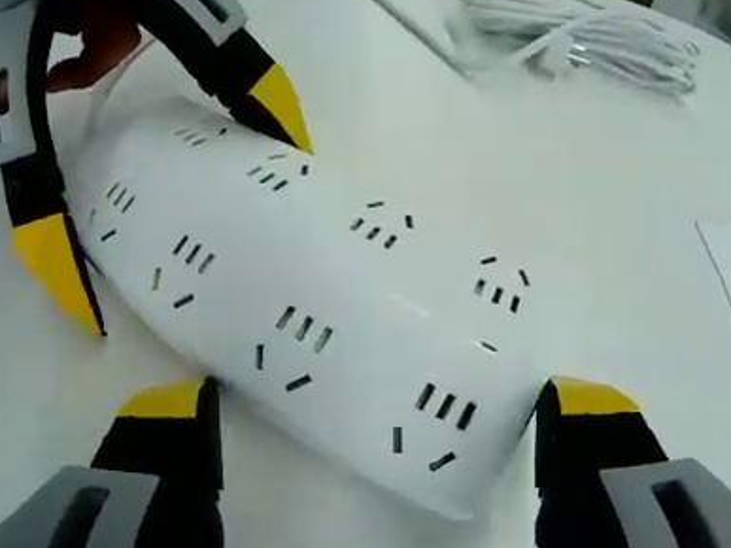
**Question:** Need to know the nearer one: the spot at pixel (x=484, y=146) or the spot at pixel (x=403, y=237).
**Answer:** spot at pixel (x=403, y=237)

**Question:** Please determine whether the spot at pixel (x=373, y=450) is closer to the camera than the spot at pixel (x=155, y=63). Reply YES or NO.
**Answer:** YES.

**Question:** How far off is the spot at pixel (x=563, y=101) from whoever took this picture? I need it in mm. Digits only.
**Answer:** 232

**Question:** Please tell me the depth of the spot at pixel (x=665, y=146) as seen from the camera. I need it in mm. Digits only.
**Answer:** 218

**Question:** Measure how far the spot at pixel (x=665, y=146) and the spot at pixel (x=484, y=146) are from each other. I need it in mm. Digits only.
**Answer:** 155

